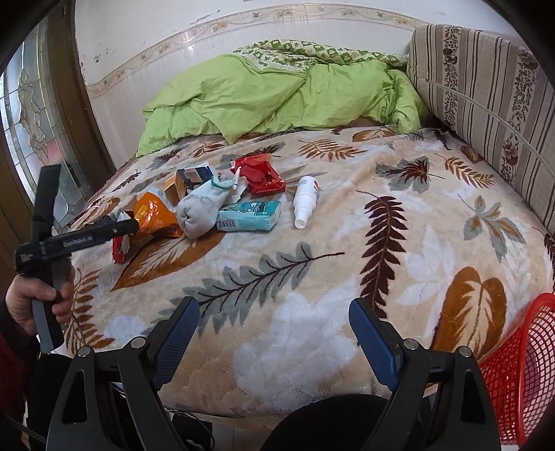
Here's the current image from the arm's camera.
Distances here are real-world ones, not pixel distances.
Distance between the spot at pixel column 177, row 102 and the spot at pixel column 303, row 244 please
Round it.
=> 68 centimetres
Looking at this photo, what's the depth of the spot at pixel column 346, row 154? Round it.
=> 41 centimetres
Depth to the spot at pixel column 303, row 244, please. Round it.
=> 23 centimetres
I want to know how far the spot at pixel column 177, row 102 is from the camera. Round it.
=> 56 centimetres
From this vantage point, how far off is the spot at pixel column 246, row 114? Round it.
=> 56 centimetres
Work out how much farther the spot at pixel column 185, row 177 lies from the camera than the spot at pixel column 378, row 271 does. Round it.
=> 15 centimetres
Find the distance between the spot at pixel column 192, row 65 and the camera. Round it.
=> 71 centimetres
